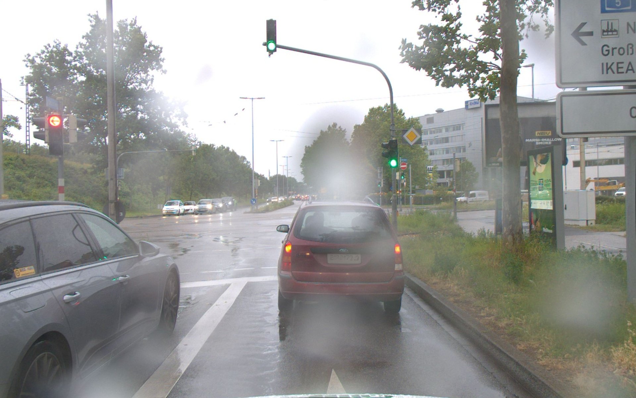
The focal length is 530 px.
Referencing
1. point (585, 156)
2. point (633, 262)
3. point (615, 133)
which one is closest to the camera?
point (615, 133)

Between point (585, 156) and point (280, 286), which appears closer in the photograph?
point (280, 286)

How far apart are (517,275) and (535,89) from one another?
9.27 feet

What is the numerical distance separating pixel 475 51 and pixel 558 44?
0.94 meters

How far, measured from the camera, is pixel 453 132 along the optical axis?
6.65 m

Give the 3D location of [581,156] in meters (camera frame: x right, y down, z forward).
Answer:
(15.53, -2.24, 32.20)

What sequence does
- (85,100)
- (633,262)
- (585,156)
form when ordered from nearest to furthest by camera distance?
(633,262), (585,156), (85,100)

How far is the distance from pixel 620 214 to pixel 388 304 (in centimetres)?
1851

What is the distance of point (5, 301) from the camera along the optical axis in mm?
2736

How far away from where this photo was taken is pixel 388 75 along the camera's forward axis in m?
16.1

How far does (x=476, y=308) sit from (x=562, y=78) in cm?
288

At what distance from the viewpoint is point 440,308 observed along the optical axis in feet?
23.4

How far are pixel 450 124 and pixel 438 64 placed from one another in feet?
13.2

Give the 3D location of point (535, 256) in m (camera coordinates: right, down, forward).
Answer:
(3.84, 1.04, 9.67)

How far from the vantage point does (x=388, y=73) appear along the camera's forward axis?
16.0 meters

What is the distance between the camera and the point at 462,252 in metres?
10.9

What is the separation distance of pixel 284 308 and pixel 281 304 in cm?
7

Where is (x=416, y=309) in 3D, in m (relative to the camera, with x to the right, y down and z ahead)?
(1.13, 1.31, 6.47)

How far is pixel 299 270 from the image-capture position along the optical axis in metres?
6.45

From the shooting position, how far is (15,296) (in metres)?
2.86

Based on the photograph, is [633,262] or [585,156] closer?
[633,262]

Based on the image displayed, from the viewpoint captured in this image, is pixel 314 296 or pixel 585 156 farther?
pixel 585 156

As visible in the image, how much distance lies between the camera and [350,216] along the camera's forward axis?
647 cm
